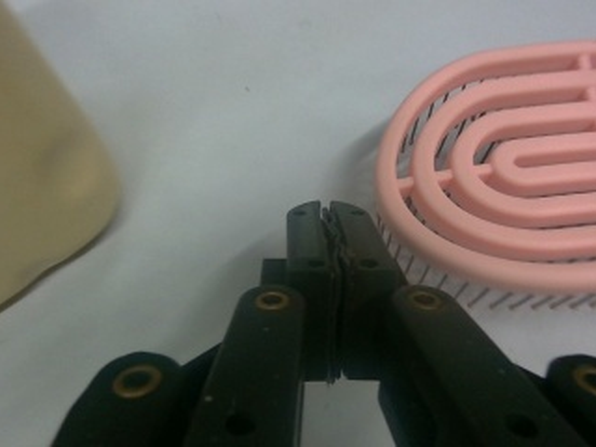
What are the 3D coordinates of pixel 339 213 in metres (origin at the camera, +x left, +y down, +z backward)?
(-0.010, -0.002, -0.098)

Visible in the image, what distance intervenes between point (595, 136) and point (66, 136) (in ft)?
0.435

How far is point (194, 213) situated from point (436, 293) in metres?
0.084

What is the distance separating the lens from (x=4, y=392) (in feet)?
0.353

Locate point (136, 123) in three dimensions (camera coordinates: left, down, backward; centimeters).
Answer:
(6.1, -3.8, -14.9)

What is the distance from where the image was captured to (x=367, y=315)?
7.7cm

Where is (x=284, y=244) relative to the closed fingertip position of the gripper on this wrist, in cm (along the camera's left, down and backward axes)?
(1.1, 0.0, -1.4)

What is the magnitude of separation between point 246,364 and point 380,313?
0.098 ft

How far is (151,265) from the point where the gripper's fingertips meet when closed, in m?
0.054

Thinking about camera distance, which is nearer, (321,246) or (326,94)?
(321,246)

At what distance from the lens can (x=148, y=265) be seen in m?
0.124

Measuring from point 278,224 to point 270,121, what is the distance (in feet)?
0.140

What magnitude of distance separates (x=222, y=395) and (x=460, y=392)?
0.031 metres

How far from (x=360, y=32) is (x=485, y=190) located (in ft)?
0.341

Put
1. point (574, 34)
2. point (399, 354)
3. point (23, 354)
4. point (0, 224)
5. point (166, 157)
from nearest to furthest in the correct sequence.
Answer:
point (399, 354), point (0, 224), point (23, 354), point (166, 157), point (574, 34)

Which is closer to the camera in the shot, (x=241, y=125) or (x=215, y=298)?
(x=215, y=298)

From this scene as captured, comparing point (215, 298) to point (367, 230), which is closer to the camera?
point (367, 230)

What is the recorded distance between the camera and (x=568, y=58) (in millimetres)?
112

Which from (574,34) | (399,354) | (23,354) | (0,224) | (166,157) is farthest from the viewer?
(574,34)

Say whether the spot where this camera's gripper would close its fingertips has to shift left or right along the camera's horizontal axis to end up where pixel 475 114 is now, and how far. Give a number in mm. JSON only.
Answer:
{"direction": "right", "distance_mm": 41}

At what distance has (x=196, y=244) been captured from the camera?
127 millimetres

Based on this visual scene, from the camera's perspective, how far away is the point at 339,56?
16.4cm

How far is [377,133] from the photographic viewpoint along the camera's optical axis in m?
0.147

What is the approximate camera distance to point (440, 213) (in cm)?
9.8

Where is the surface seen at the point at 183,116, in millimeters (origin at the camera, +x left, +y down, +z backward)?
(43, -41, -151)

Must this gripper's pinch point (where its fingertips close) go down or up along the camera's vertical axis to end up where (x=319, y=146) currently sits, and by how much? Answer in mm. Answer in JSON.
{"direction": "up", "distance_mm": 34}

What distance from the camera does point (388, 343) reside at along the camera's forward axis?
2.88 inches
